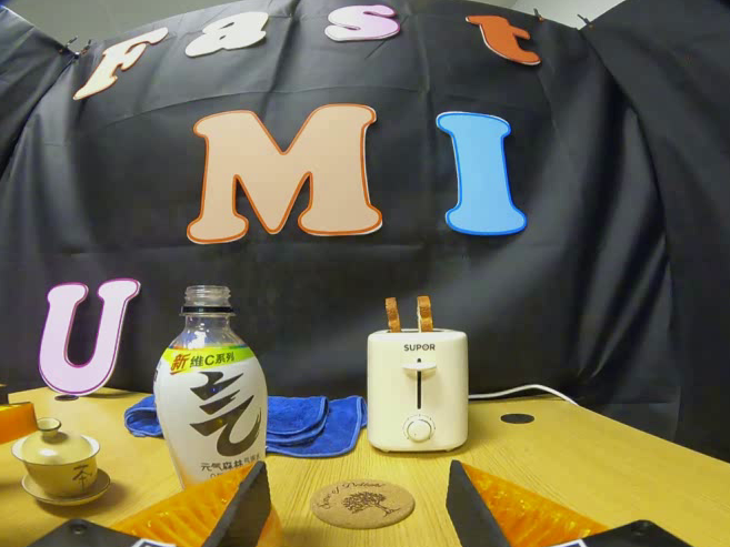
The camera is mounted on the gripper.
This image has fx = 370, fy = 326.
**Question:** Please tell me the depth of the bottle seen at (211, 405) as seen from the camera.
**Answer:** I'd say 145 mm.

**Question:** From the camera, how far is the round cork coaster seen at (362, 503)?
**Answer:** Approximately 248 mm.

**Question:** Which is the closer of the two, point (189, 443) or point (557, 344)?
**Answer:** The closer one is point (189, 443).

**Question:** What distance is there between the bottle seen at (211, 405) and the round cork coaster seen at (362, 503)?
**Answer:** My estimate is 201 mm.

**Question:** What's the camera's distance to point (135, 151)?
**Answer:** Approximately 738 mm.

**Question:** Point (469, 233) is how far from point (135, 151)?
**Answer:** It comes to 863 mm.

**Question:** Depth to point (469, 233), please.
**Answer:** Close to 741 mm.

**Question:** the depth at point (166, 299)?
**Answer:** Approximately 687 mm.

